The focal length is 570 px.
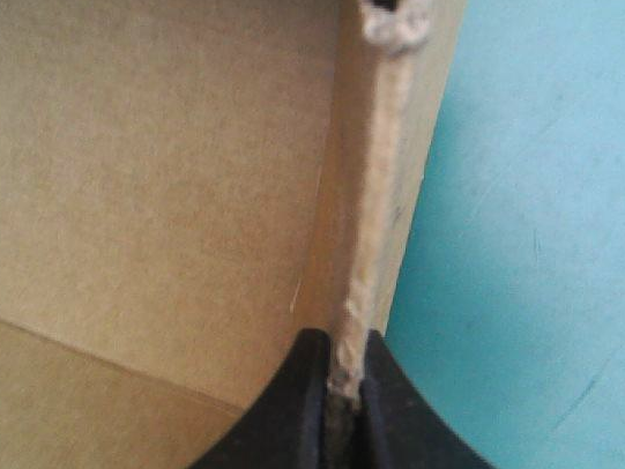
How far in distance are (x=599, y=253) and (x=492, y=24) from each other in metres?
0.097

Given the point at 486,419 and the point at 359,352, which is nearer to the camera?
the point at 359,352

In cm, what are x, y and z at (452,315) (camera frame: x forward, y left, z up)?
(22.4, -5.5, -3.2)

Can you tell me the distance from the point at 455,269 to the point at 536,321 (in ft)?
0.117

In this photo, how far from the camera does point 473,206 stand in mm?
222

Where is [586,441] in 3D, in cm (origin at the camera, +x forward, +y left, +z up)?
(21.3, -10.2, -7.7)

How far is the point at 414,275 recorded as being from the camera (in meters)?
0.228

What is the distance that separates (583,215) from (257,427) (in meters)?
0.174

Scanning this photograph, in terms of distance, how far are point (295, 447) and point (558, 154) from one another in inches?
7.00

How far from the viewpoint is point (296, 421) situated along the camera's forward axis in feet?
0.275

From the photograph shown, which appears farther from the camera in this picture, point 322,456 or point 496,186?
point 496,186

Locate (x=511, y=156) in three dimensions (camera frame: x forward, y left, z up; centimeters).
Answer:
(21.9, -7.7, 3.0)

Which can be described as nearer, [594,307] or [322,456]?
[322,456]

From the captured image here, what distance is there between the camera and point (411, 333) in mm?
228

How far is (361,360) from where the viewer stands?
102 mm

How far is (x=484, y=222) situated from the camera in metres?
0.221

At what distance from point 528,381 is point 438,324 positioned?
3.9cm

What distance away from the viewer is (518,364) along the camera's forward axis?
8.60 inches

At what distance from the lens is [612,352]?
0.691 feet

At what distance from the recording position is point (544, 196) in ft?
0.707

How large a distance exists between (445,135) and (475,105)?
16 mm
